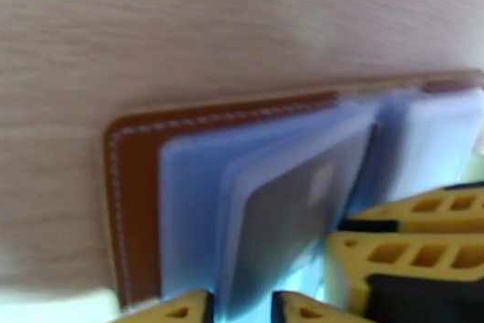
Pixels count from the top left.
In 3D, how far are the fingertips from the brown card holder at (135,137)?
About 52 millimeters

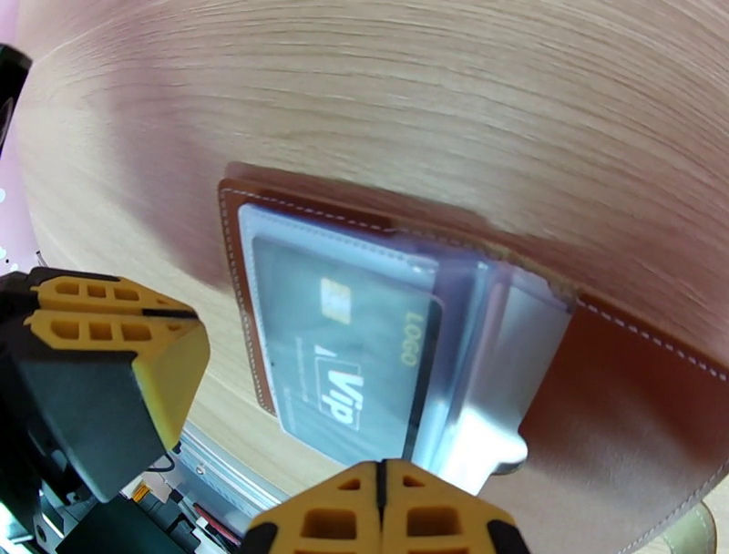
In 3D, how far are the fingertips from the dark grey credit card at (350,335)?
About 38 millimeters

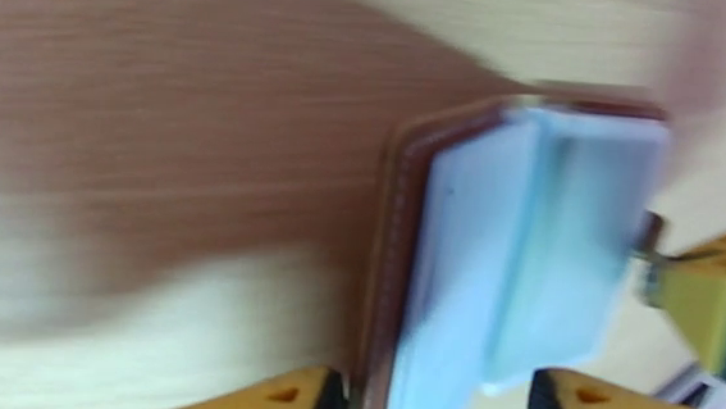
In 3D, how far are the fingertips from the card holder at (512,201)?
About 62 millimeters

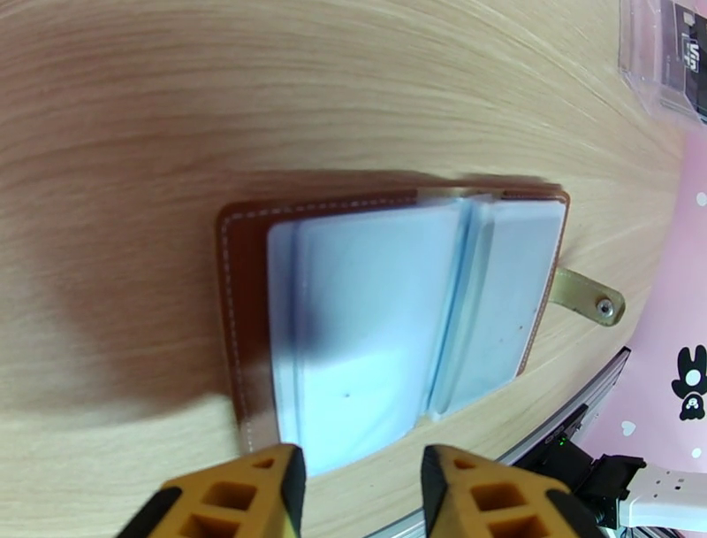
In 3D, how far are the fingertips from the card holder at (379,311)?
About 41 millimeters

